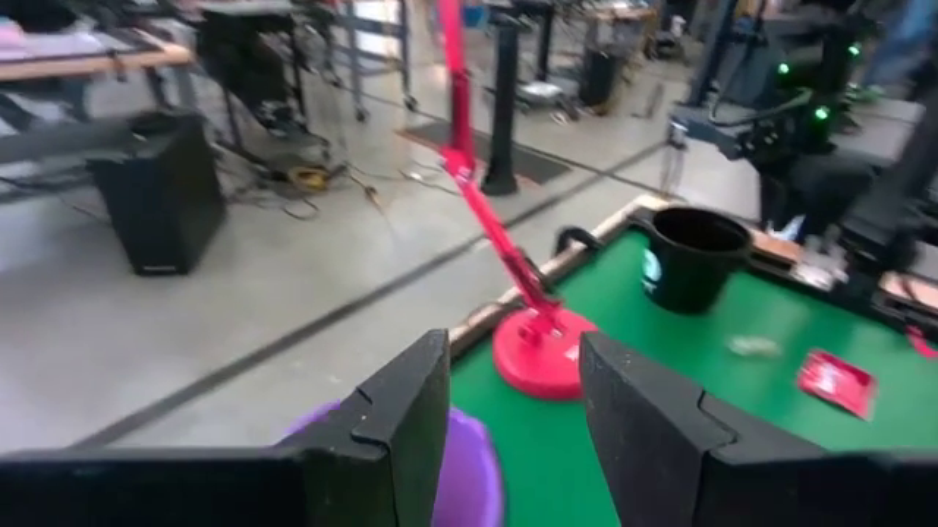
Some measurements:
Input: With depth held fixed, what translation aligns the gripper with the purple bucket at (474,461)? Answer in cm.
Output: 1 cm to the left and 20 cm down should do it.
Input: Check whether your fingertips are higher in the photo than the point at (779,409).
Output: Yes.
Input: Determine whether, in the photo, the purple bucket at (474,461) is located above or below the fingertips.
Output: The purple bucket at (474,461) appears below the fingertips in the photo.
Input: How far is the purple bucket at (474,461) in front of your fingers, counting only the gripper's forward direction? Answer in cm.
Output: Approx. 18 cm.
